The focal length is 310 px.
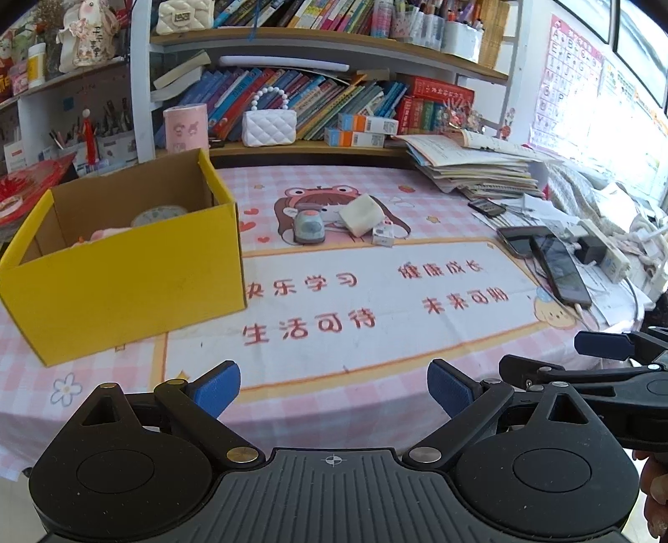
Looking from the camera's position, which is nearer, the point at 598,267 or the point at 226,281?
the point at 226,281

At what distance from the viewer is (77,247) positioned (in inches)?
6.94

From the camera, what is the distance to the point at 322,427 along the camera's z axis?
24.5cm

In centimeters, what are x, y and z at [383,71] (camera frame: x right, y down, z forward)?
(13.4, -60.1, 70.6)

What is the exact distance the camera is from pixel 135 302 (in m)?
0.234

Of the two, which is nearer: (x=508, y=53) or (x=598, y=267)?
(x=598, y=267)

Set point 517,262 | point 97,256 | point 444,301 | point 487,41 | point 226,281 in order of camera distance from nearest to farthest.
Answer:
point 97,256
point 226,281
point 444,301
point 517,262
point 487,41

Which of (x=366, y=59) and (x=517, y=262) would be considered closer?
(x=517, y=262)

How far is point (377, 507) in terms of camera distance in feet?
0.148

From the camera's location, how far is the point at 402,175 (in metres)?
0.704

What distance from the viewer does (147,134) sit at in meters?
0.541

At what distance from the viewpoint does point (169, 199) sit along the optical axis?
0.385 meters

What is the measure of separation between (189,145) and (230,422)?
1.638ft

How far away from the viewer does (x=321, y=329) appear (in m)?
0.303

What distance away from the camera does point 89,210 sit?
1.060ft

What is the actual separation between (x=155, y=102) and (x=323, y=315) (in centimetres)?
63.9

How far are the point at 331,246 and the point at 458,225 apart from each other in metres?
0.255

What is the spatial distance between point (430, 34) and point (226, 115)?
532 millimetres

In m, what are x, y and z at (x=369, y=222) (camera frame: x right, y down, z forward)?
(0.048, -0.093, 0.429)

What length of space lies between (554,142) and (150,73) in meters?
1.622

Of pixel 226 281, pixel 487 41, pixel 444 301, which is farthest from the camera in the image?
pixel 487 41

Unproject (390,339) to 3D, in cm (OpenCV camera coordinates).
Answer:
(5.5, 5.1, 30.2)

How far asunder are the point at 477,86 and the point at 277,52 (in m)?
0.639
